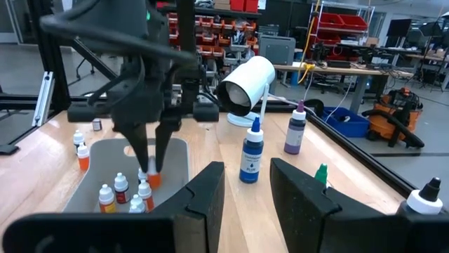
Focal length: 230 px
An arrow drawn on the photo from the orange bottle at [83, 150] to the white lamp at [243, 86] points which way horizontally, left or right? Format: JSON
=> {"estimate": "right"}
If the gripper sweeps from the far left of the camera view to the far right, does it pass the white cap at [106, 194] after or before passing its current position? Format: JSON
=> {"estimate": "before"}
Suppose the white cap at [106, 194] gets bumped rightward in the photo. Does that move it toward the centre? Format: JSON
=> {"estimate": "yes"}
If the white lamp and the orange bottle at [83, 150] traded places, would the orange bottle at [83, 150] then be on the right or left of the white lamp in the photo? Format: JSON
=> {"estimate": "right"}
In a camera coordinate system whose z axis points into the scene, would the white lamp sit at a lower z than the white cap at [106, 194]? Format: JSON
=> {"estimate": "no"}
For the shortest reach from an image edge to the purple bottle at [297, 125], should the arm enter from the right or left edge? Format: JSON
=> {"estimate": "right"}
